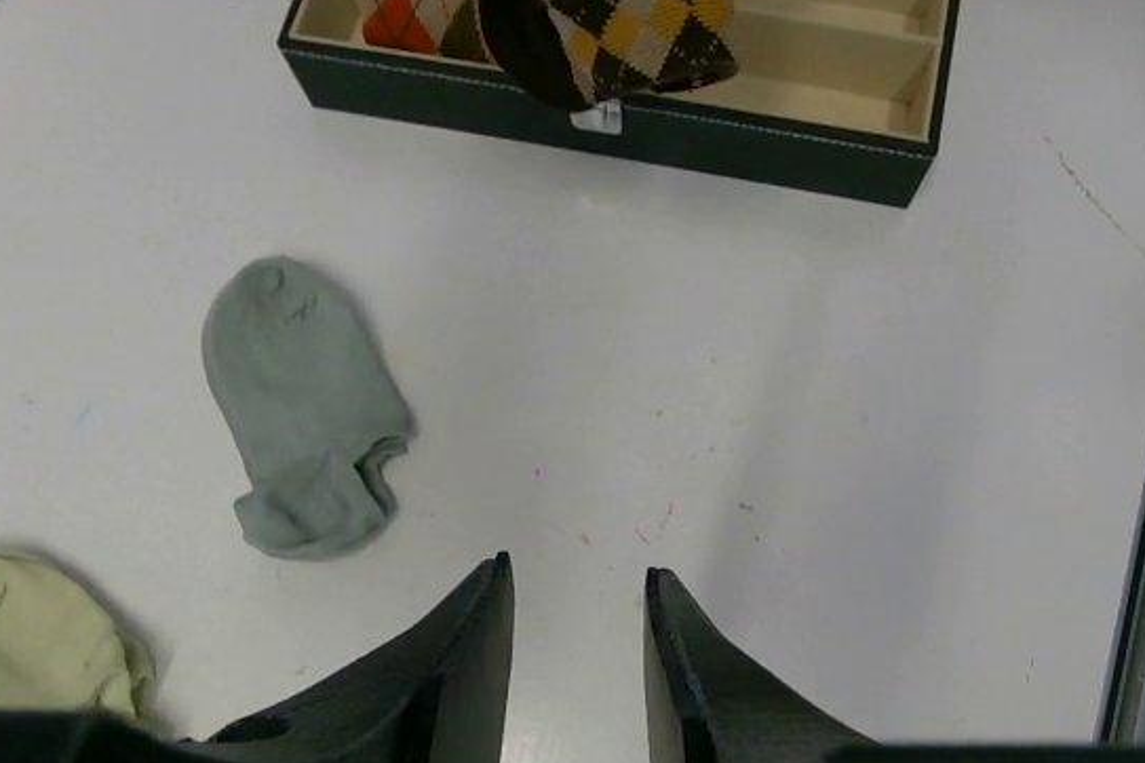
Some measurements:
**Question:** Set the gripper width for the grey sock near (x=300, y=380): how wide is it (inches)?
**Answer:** 3.4 inches

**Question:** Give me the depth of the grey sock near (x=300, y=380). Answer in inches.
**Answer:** 16.4 inches

